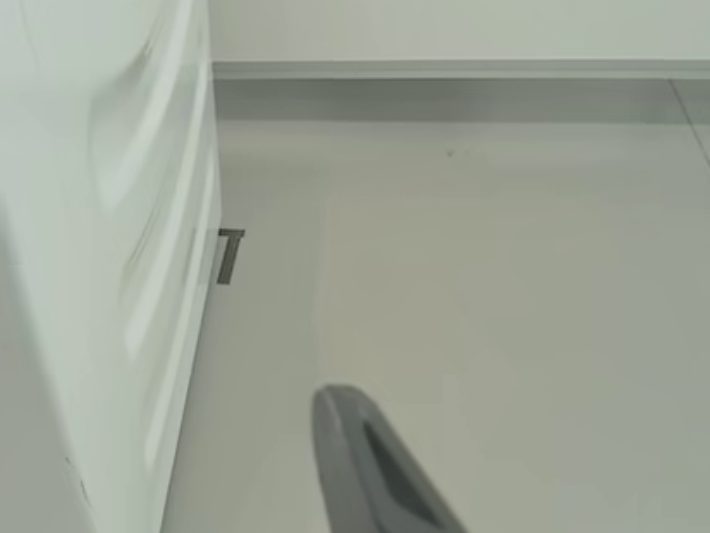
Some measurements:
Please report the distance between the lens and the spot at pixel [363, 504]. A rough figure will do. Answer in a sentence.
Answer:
Seen from the camera, the spot at pixel [363, 504] lies at a depth of 0.10 meters.
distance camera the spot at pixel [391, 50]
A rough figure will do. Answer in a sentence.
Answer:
By my estimate, the spot at pixel [391, 50] is 0.90 meters from the camera.
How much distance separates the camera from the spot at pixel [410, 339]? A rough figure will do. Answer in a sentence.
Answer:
By my estimate, the spot at pixel [410, 339] is 0.74 meters from the camera.
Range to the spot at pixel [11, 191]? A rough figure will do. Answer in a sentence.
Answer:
The camera sees the spot at pixel [11, 191] at a depth of 0.27 meters.
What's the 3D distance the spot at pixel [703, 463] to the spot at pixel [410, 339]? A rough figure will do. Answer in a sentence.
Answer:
The direct distance between the spot at pixel [703, 463] and the spot at pixel [410, 339] works out to 0.22 meters.
